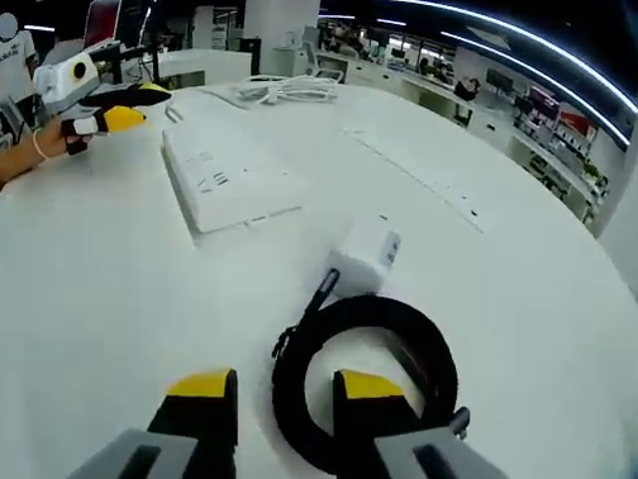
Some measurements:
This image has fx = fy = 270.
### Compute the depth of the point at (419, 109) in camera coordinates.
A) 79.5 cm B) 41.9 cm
A)

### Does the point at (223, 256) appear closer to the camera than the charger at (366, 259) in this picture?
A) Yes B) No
B)

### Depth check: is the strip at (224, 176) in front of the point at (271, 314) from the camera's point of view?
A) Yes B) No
B)

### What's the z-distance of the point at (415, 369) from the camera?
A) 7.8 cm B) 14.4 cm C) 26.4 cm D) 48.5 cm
B)

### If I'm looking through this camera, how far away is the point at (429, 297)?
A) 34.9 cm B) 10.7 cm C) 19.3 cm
C)

